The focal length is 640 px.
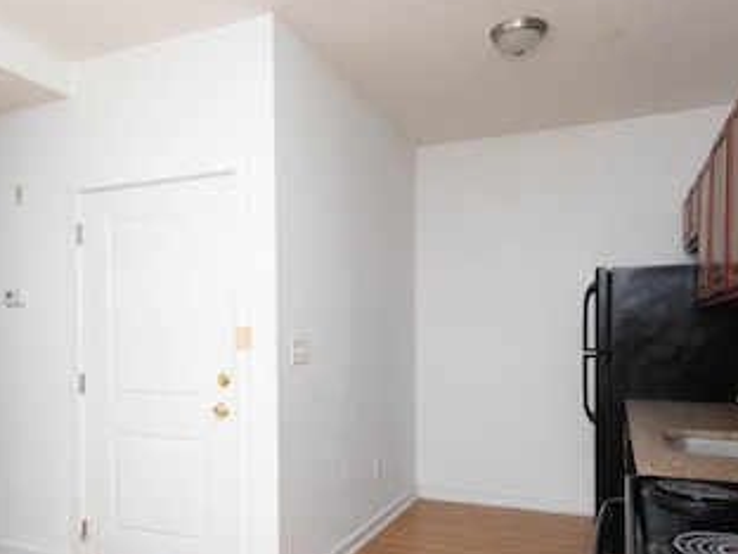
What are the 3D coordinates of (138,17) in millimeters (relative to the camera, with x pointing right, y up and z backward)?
(-1011, 1109, -2836)

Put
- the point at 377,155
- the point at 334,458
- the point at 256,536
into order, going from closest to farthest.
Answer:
the point at 256,536 < the point at 334,458 < the point at 377,155

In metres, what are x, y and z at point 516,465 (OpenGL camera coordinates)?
(1.02, -1.32, -4.40)

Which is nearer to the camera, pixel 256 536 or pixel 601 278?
pixel 256 536

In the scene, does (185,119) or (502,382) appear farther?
(502,382)

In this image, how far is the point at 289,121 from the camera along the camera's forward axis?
295 cm

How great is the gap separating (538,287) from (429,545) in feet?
6.22

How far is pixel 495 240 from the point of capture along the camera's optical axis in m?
4.60

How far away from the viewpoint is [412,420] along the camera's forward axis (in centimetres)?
460

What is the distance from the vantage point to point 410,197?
4.70 m

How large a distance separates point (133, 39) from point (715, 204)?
263 cm

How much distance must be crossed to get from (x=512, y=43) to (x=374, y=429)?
221cm

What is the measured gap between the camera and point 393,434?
4.17 m

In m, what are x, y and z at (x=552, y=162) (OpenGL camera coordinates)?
(1.22, 0.75, -4.49)

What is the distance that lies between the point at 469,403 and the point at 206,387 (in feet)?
7.40

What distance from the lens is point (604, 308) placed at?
3.64 meters

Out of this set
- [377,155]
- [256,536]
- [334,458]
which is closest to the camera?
[256,536]

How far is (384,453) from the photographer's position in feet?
13.1

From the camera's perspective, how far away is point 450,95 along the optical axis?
384cm

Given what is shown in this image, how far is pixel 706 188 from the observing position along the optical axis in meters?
2.97

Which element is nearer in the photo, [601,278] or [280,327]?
[280,327]

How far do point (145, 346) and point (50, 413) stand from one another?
2.15ft

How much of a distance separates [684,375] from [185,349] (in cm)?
265
